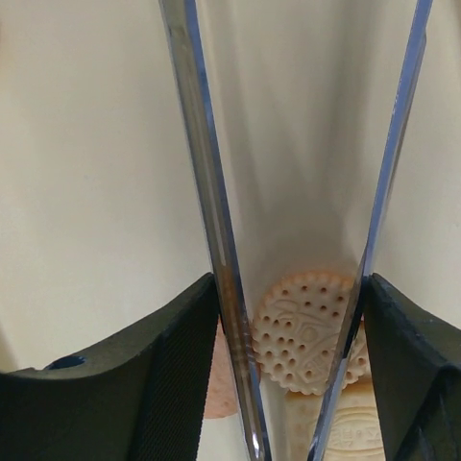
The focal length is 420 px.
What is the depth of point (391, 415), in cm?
10.9
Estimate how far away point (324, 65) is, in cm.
14.6
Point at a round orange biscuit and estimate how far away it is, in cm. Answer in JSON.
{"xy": [300, 312], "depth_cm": 15.3}
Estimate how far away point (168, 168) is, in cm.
15.7
